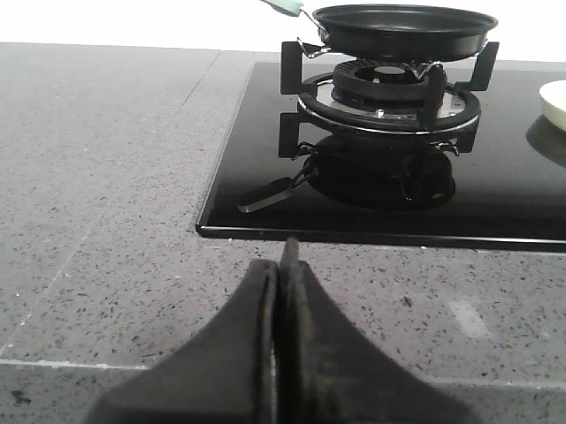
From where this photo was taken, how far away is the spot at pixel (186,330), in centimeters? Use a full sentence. The spot at pixel (186,330) lies at roughly 18.4 cm from the camera.
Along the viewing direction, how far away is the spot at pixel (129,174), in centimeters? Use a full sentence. Looking through the camera, the spot at pixel (129,174) is about 30.9 cm away.
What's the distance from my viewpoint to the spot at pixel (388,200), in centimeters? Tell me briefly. The spot at pixel (388,200) sits 28.1 cm from the camera.
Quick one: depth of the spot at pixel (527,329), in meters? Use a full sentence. Measured from the camera, the spot at pixel (527,329) is 0.190 m away.
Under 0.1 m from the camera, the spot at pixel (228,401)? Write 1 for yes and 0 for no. 1
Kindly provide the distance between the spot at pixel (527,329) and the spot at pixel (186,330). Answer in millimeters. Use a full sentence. Measured point to point, the spot at pixel (527,329) and the spot at pixel (186,330) are 147 mm apart.
